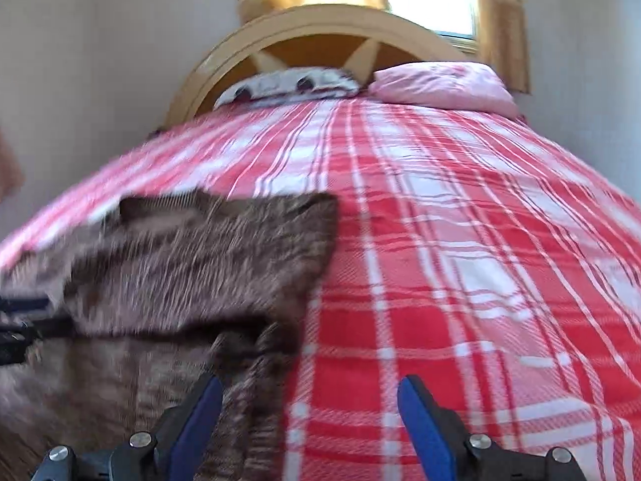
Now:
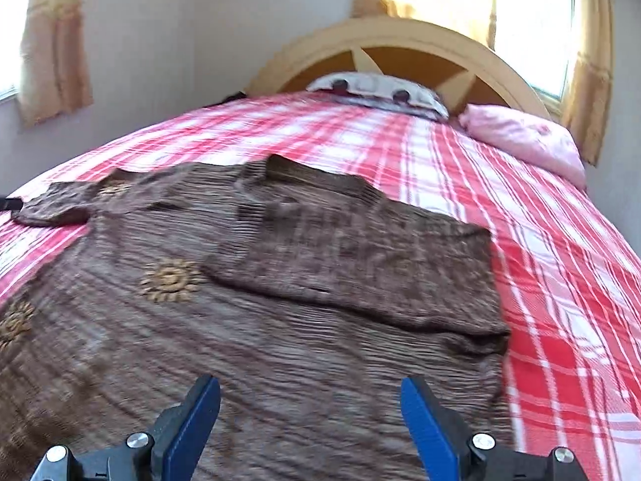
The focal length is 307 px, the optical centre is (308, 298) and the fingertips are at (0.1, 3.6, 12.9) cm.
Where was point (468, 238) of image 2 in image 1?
[304, 211]
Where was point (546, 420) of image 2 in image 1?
[366, 450]
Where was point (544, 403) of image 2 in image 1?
[369, 420]
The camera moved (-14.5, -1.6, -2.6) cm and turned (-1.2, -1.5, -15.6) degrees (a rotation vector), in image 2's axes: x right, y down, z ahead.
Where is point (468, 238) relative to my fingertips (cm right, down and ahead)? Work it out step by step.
In image 1: (304, 211)
Lens distortion: too large to triangulate
Estimated depth ≈ 28.5 cm
Right of the camera ≈ 16.7 cm
Down from the camera ≈ -6.2 cm
From the fingertips = (right, down, depth) - fingertips = (16.7, -6.2, 28.5) - (0.1, 3.6, 12.9) = (16.6, -9.8, 15.6) cm
Is that point where the fingertips would close? no
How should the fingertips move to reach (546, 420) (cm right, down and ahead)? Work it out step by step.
In image 1: (366, 450)
Lens distortion: too large to triangulate
Estimated depth ≈ 14.1 cm
Right of the camera ≈ 15.3 cm
Down from the camera ≈ 7.8 cm
From the fingertips = (right, down, depth) - fingertips = (15.3, 7.8, 14.1) - (0.1, 3.6, 12.9) = (15.2, 4.2, 1.2) cm
Is that point where the fingertips would close? no
